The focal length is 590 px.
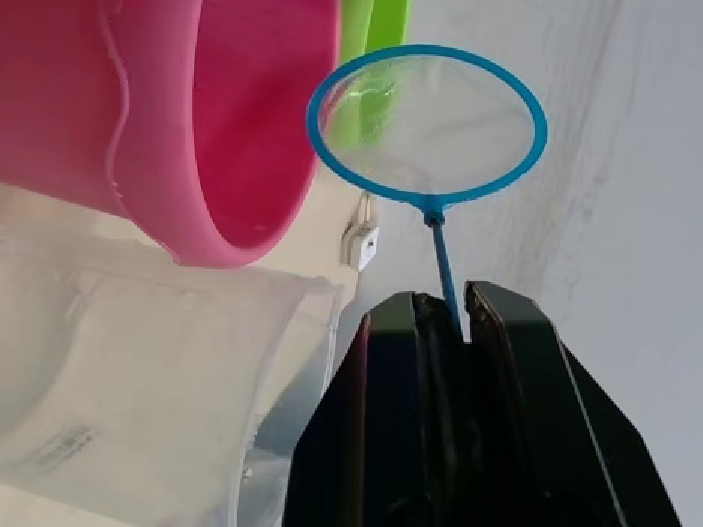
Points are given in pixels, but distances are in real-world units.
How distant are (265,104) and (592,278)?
61.8 centimetres

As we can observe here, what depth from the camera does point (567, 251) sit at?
0.719m

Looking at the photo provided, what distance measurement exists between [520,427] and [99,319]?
151 millimetres

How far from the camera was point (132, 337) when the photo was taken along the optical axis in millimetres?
174

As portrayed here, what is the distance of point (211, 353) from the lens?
16.9 cm

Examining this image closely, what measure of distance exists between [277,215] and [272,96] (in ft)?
0.137

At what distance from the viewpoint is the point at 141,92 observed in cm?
11.8

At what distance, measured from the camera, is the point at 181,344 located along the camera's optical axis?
172 mm

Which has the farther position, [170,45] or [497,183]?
[497,183]

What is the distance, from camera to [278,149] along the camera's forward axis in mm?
201

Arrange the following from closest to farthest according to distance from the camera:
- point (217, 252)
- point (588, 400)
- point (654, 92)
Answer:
point (588, 400), point (217, 252), point (654, 92)

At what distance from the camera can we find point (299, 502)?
64 millimetres

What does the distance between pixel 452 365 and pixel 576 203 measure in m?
0.679

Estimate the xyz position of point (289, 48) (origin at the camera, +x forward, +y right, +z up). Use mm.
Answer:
(199, -21, 72)

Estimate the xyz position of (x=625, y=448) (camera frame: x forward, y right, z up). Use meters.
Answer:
(0.060, 0.029, -0.020)

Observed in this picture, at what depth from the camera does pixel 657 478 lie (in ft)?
0.194

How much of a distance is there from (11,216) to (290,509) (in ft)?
0.611

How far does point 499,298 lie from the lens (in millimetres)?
77

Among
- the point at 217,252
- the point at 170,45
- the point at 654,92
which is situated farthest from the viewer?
the point at 654,92

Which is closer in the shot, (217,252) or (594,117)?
(217,252)

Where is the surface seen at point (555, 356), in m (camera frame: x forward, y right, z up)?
(0.066, 0.024, -0.011)

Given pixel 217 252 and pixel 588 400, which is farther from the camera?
pixel 217 252
